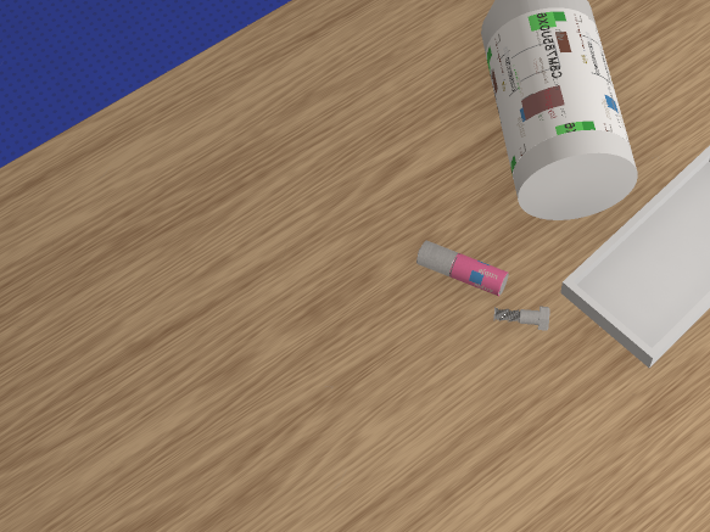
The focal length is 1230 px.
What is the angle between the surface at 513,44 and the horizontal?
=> approximately 40 degrees
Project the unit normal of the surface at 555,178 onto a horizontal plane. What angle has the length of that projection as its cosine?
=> approximately 0 degrees
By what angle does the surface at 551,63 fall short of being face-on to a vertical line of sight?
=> approximately 8 degrees
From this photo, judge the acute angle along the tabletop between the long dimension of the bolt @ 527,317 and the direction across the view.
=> approximately 8 degrees
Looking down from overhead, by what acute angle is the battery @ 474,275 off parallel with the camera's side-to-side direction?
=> approximately 26 degrees
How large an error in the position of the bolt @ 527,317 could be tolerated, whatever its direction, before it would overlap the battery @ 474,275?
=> approximately 0.3 in
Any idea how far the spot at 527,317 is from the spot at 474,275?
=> approximately 1.5 in
